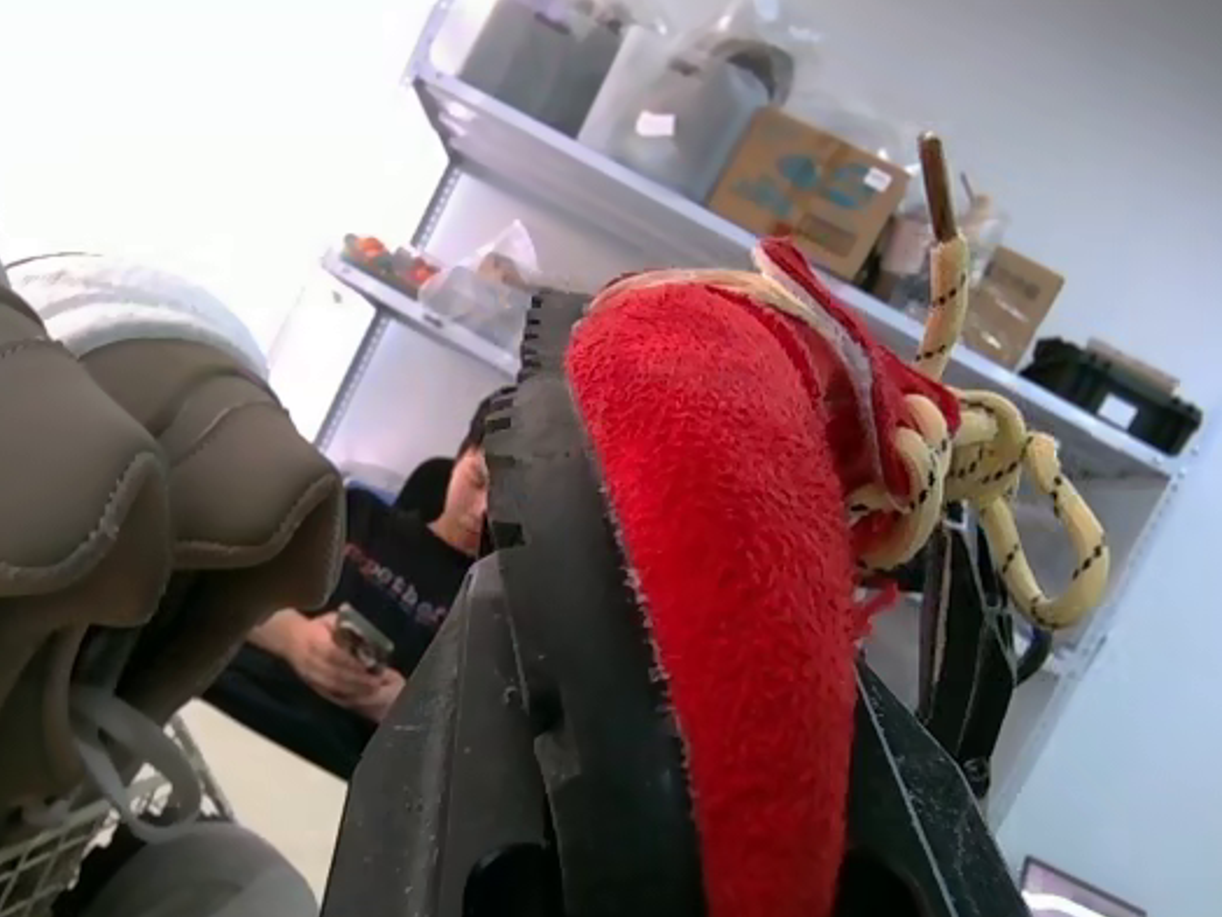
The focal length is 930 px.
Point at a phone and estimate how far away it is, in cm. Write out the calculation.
Position in the image: (357, 635)
Opposite edges: (336, 618), (385, 661)
Span in the image = sqrt((385 - 336)**2 + (661 - 618)**2) = 65 px
Actual span ~ 7.3 cm
Depth = focal length * actual span / span in the image = 930 * 7.3 / 65 = 104.4 cm
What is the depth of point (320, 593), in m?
0.21
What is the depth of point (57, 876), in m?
0.23
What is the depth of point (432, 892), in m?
0.06
